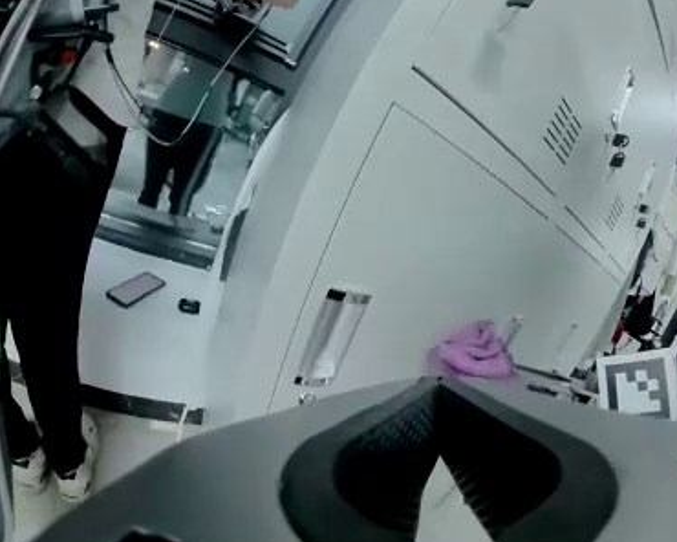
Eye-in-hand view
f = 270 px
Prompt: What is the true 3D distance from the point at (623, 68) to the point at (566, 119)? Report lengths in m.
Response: 0.192 m

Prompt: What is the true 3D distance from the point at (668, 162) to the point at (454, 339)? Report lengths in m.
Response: 0.840 m

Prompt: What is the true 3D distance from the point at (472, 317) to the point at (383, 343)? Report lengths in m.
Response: 0.122 m

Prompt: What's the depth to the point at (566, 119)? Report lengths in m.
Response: 0.215 m

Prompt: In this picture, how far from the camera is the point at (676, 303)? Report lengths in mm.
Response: 2715 mm

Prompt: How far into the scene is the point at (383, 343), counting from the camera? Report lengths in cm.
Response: 27.5 cm

